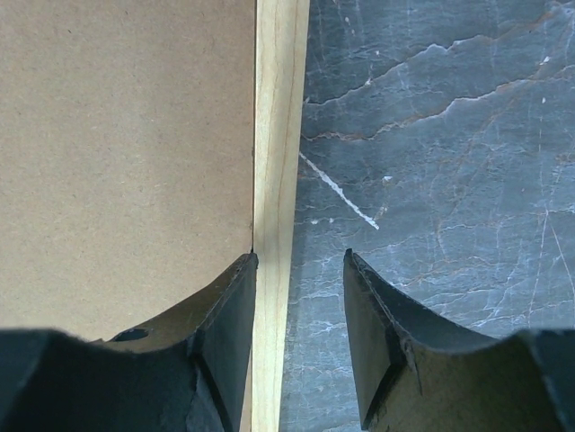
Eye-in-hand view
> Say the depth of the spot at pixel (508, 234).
17.1 centimetres
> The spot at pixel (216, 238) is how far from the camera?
16.2 centimetres
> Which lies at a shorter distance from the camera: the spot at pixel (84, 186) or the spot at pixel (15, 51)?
the spot at pixel (15, 51)
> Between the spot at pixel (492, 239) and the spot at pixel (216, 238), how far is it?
12.3 centimetres
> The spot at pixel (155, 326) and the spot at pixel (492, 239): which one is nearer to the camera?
the spot at pixel (155, 326)
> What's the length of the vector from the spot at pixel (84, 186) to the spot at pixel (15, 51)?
4.8 centimetres
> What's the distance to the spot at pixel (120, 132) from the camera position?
13.9 centimetres
